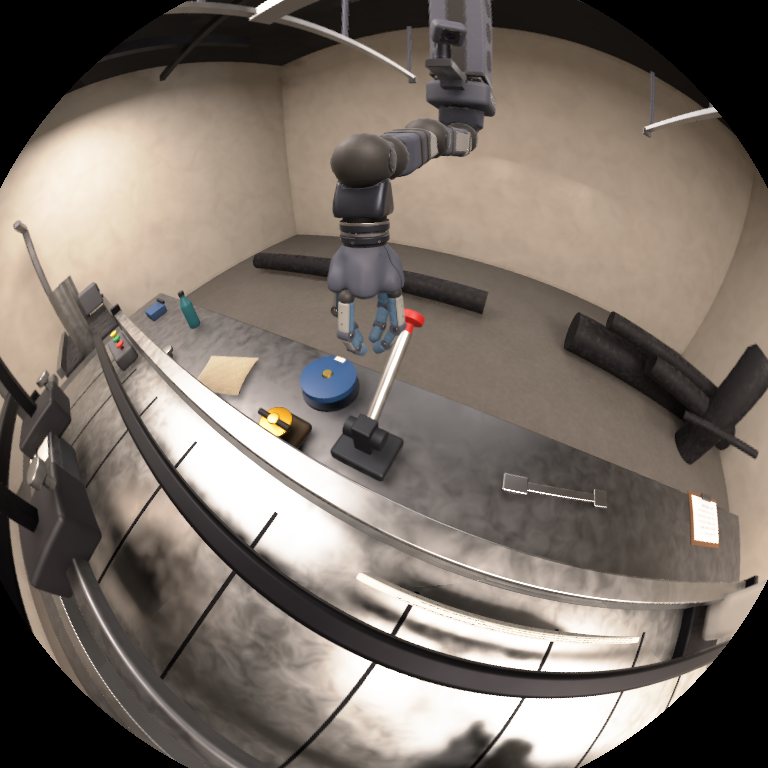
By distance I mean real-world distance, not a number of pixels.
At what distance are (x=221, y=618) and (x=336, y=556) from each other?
31.5cm

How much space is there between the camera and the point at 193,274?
3.30 metres

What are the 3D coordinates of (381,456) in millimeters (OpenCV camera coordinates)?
(-6, 182, 635)

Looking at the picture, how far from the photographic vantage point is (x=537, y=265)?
10.889ft

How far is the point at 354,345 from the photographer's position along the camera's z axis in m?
0.34

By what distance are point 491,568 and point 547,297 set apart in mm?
3865

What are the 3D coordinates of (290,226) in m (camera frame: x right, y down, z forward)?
(-2.074, -3.494, 4.775)

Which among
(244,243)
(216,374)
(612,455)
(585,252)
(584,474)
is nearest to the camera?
(584,474)

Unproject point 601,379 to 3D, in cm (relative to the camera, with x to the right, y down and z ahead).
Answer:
(225.2, -4.7, 203.0)

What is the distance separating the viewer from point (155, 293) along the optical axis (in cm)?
278.0

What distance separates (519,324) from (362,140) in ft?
9.46

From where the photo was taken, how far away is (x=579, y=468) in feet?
2.02

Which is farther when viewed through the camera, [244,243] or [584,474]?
[244,243]

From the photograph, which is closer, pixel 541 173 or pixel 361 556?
pixel 361 556

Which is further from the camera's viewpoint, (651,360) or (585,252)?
(585,252)

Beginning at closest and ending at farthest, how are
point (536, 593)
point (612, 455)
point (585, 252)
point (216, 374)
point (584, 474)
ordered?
point (536, 593) → point (584, 474) → point (216, 374) → point (612, 455) → point (585, 252)

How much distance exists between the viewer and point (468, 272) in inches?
135.89

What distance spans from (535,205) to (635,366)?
2.62 m

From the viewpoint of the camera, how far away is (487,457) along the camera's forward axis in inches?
26.24

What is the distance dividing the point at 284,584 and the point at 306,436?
45.7 centimetres

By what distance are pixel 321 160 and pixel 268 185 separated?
3.793 feet

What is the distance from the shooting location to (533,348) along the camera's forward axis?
231.0 cm

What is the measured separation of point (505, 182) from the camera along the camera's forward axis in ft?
8.77
